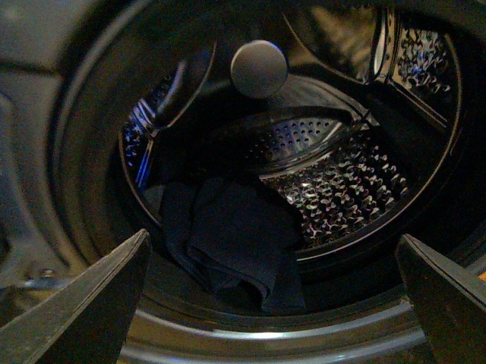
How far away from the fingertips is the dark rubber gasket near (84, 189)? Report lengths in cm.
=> The dark rubber gasket near (84, 189) is 15.2 centimeters away.
